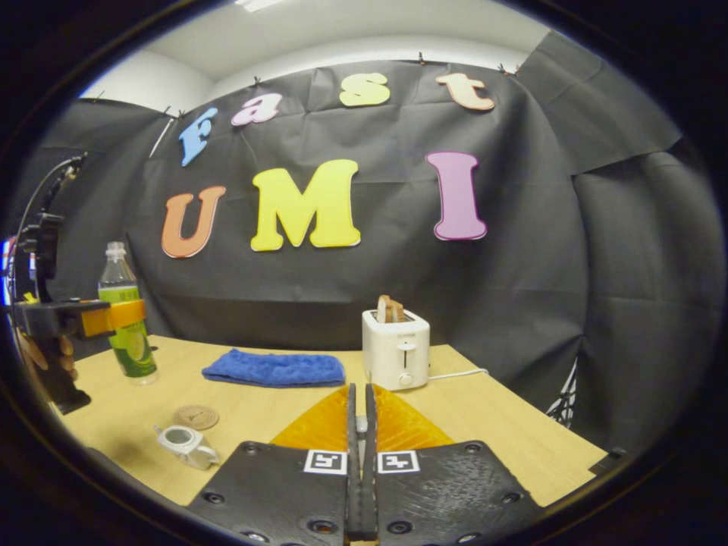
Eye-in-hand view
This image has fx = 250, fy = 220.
Does the wooden table located at (497, 425) or the white toaster located at (396, 348) sit farther from the camera?
=> the white toaster
Does the round coaster located at (196, 416) or point (318, 358) sit farther from the camera?
=> point (318, 358)
Does the folded blue cloth located at (274, 369) or point (422, 340) sit farther from the camera?
=> the folded blue cloth located at (274, 369)
Does point (545, 416) or point (369, 253) sit farther from the camera?
=> point (369, 253)
What distance is point (368, 296) from the camera at?
=> 26.4 inches
Distance, the white toaster located at (396, 348) to the wooden table located at (497, 425)?
=> 9.6 inches
